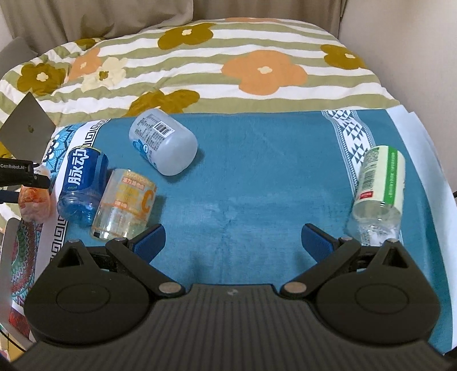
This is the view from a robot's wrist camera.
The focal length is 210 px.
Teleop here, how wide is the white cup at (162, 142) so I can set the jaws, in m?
To fit around the white cup at (162, 142), the fingers should spread 0.057m.

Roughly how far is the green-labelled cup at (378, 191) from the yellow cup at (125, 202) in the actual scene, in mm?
Measured in 3D, the distance from the green-labelled cup at (378, 191) to the yellow cup at (125, 202) is 253mm.

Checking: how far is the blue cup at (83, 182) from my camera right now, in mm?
The blue cup at (83, 182) sits 199mm from the camera.

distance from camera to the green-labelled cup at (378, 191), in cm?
The green-labelled cup at (378, 191) lies at roughly 17.9cm from the camera.

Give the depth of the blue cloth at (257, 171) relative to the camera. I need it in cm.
From where the picture was taken, the blue cloth at (257, 171) is about 26.2cm away.

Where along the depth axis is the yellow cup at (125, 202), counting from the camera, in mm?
The range from the camera to the yellow cup at (125, 202) is 188mm.

